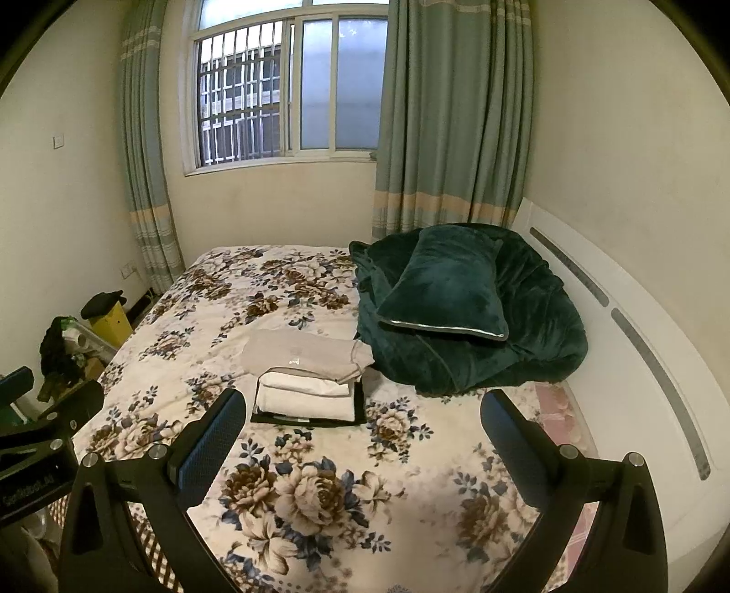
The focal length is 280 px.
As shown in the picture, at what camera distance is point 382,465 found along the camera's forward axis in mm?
614

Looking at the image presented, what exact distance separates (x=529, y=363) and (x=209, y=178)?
201.4 centimetres

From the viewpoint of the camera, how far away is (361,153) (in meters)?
1.501

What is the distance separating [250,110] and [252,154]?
330 mm

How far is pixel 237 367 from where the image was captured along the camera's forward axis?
32.86 inches

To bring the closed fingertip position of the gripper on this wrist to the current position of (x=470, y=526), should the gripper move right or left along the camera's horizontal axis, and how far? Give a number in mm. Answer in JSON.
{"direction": "right", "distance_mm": 252}

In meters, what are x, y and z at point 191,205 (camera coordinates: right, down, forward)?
(-1.213, -0.724, 1.627)

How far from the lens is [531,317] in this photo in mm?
768

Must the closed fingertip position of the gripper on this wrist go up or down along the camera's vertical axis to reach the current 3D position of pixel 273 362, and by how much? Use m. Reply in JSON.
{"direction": "down", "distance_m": 0.100}

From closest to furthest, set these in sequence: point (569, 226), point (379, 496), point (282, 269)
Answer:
point (379, 496), point (569, 226), point (282, 269)

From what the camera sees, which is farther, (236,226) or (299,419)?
(236,226)

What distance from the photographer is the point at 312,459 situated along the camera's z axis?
61.9 centimetres

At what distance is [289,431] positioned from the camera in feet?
2.224

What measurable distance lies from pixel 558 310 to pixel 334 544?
94.0cm

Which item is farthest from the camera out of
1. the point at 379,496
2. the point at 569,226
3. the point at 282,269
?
the point at 282,269

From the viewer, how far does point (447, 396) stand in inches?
30.86

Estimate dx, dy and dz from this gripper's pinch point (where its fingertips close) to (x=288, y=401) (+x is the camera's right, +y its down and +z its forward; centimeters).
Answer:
(-18.1, 19.7, 51.4)

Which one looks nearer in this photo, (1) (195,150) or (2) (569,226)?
(2) (569,226)

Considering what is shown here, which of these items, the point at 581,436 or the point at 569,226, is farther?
the point at 569,226

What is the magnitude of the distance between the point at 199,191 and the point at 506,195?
1.975 metres

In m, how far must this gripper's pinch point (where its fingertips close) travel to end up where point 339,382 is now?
0.542

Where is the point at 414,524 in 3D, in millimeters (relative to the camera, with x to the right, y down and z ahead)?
(120, 493, 485)

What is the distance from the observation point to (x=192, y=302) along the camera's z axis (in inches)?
43.25

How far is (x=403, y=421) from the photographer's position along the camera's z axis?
71.8 cm

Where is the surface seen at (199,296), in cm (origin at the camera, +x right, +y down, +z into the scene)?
(-74.9, -4.6, 113.7)

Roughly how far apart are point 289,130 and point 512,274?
1.530m

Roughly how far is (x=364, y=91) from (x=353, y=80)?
10.2 centimetres
